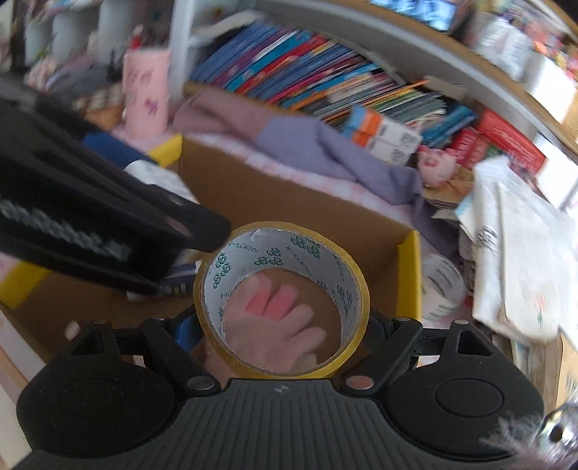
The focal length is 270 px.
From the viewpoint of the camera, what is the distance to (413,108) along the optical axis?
18.21 inches

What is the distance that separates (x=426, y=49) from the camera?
0.399 meters

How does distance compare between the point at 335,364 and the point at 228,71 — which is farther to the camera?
the point at 228,71

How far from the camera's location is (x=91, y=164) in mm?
61

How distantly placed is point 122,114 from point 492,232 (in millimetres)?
656

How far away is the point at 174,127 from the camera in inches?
17.96

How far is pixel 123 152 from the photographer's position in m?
0.133

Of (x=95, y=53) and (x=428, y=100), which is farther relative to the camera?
(x=95, y=53)

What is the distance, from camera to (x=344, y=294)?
12.9 cm

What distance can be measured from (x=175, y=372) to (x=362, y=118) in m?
0.515

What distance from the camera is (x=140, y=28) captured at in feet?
1.481

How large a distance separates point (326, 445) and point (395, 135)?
53.5 cm

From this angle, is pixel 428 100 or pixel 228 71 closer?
pixel 428 100

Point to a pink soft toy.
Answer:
(275, 325)

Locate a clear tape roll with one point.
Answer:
(443, 286)

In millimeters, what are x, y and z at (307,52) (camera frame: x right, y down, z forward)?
(59, -399, 471)

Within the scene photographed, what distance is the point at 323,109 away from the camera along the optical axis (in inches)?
21.45

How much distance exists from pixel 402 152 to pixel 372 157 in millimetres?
67

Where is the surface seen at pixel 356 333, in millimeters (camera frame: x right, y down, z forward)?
(30, 36, 99)
